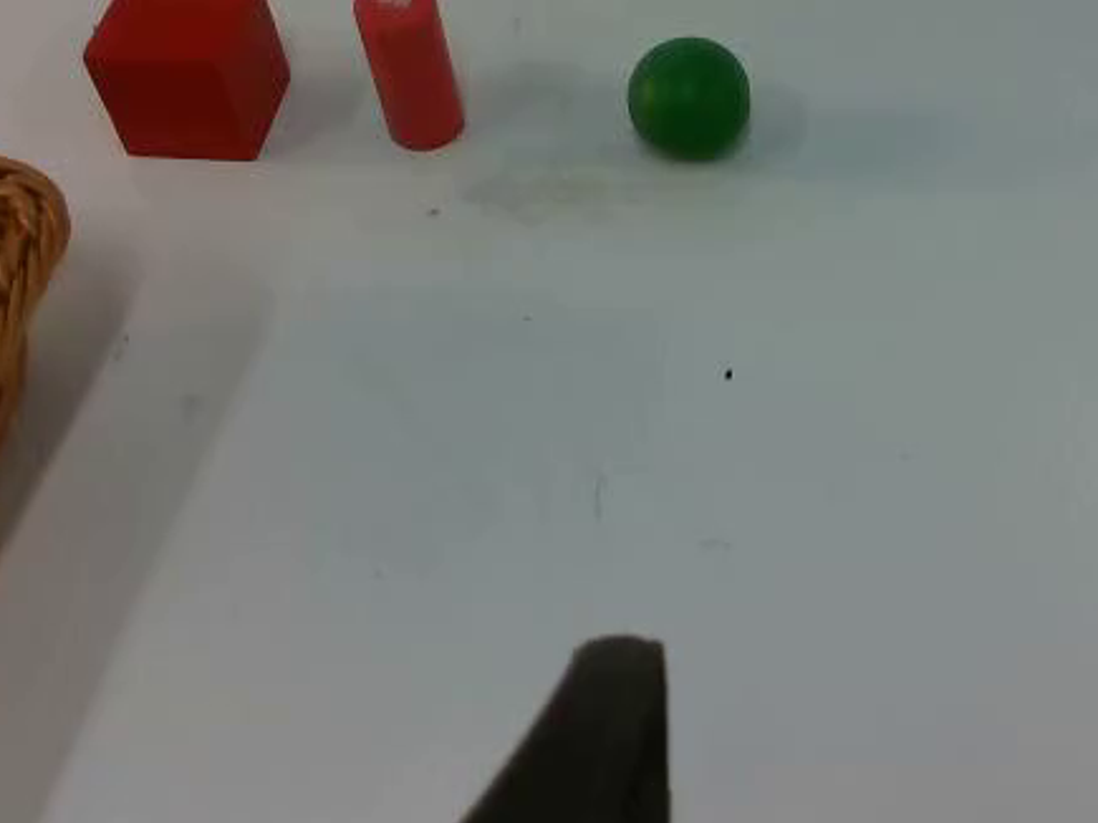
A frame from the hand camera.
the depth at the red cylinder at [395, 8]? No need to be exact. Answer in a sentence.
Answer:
The camera sees the red cylinder at [395, 8] at a depth of 53 centimeters.
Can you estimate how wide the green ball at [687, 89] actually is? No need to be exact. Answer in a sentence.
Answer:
The span of the green ball at [687, 89] from edge to edge is 4 centimeters.
